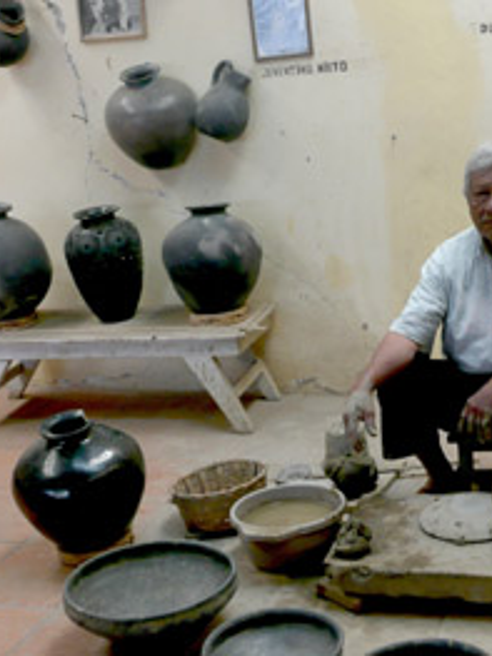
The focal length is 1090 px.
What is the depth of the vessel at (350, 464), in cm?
302.2
